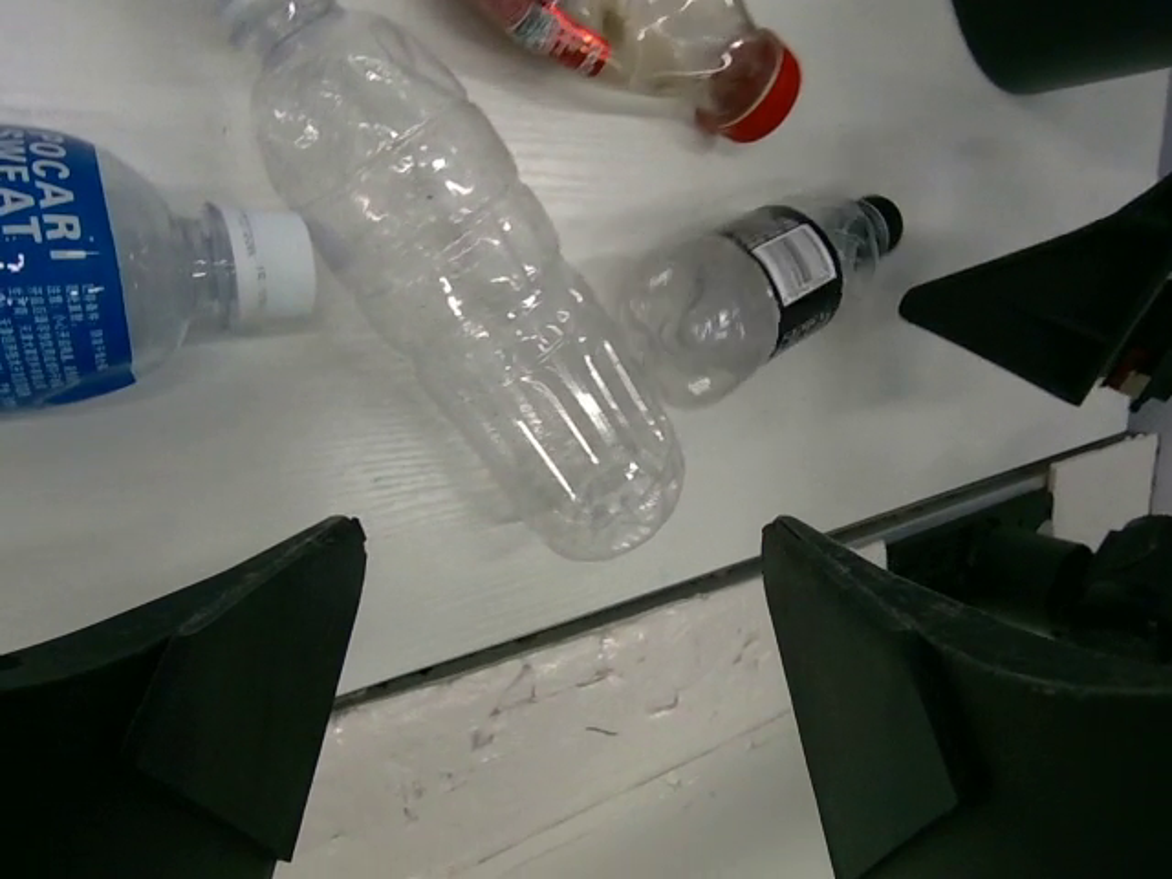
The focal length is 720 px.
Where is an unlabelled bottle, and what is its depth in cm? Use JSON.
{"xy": [396, 173], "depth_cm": 19.6}
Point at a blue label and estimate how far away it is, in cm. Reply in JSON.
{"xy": [63, 310], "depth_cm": 14.5}
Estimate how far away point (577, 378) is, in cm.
23.5
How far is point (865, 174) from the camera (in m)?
0.369
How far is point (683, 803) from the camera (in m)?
0.371
